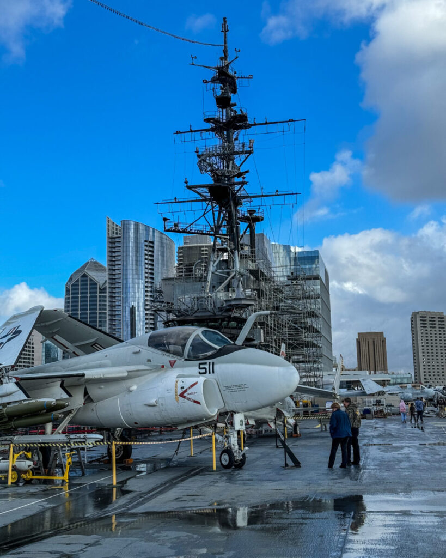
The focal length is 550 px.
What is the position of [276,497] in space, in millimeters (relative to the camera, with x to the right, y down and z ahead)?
(863, 3492, 8773)

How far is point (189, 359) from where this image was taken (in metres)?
12.9

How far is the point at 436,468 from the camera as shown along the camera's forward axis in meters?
11.7

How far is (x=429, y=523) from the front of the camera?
6.64 m

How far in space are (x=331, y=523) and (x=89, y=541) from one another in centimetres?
293

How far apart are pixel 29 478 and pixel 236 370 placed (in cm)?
500

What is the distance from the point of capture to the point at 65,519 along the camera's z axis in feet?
25.7

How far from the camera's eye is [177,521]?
727 centimetres

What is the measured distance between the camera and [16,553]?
19.6 ft

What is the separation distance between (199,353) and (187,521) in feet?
19.0

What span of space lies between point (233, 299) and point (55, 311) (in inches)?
1352

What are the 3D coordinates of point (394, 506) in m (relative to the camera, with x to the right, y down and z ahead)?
(2.41, 3.20, 7.71)

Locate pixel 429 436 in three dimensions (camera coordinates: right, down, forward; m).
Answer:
(8.02, 6.12, 21.28)

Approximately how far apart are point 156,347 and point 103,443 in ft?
8.85

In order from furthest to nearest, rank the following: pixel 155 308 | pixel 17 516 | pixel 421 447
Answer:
pixel 155 308, pixel 421 447, pixel 17 516

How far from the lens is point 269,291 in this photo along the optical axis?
6041 cm

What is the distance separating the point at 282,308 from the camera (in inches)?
2552

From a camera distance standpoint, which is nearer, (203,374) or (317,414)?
(203,374)

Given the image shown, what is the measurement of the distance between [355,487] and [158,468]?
5.69 meters

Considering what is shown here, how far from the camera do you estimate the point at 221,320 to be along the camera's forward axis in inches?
2040

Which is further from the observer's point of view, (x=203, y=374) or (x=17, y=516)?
(x=203, y=374)

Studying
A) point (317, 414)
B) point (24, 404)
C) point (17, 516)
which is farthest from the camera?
point (317, 414)

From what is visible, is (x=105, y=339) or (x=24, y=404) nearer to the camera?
(x=24, y=404)
